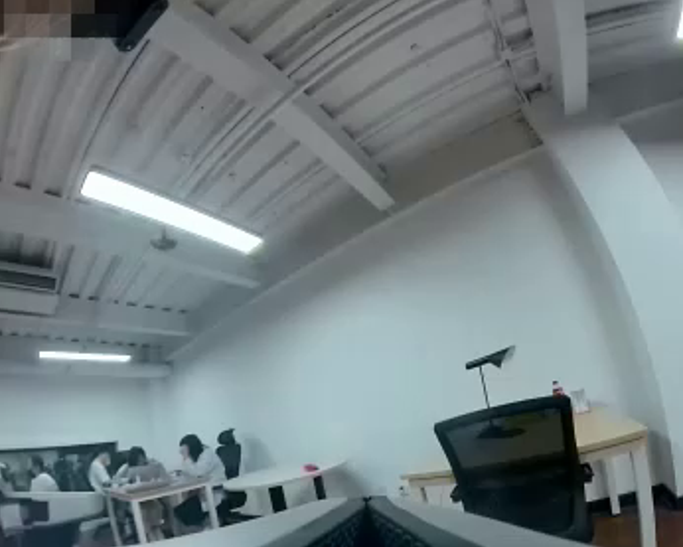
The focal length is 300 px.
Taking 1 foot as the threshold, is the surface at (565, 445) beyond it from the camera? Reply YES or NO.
YES
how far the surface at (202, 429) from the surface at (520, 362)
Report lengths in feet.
14.0 feet
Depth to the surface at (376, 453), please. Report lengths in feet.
7.3 feet
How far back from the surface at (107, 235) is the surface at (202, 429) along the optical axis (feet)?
4.8 feet
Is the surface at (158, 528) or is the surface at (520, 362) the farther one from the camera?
the surface at (158, 528)
